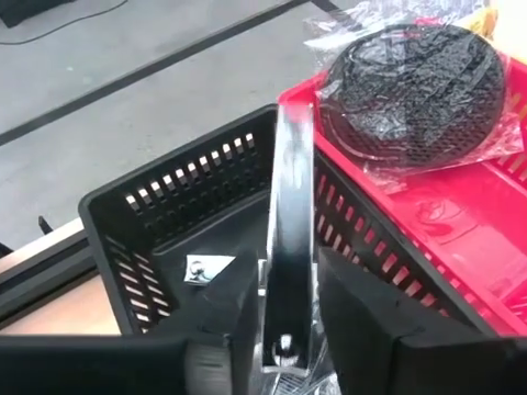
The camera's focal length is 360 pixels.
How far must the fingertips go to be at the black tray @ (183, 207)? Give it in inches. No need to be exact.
Around 4 in to the black tray @ (183, 207).

